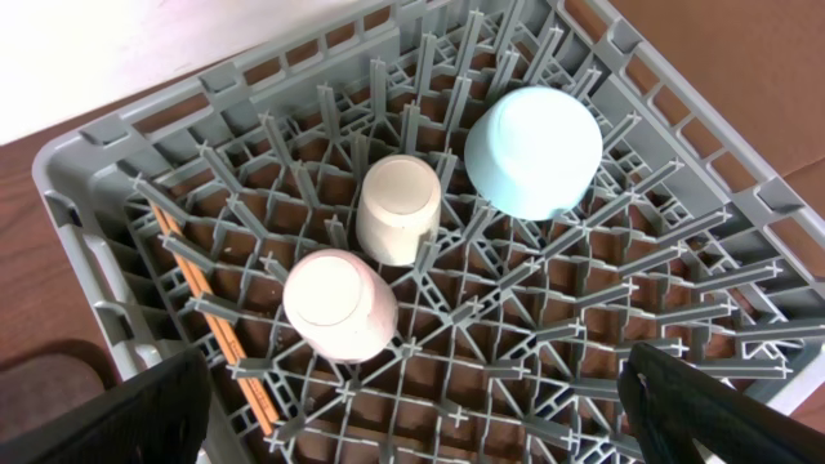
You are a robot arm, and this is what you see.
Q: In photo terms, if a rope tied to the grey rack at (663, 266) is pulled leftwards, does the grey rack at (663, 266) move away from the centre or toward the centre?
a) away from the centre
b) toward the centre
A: b
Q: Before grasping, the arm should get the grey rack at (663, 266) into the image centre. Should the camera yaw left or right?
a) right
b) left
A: a
